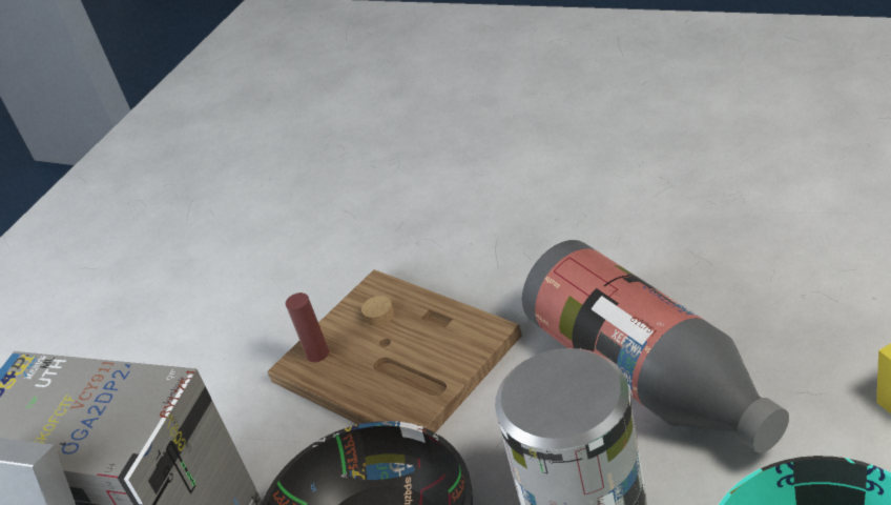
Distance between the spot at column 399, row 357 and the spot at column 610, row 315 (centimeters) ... 17
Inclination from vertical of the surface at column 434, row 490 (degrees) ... 49
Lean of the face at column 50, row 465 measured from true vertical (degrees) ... 0
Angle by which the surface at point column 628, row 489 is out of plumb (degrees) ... 0
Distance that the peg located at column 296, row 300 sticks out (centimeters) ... 5
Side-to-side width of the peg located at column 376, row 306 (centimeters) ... 2
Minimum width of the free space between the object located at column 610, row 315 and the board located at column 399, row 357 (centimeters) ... 1
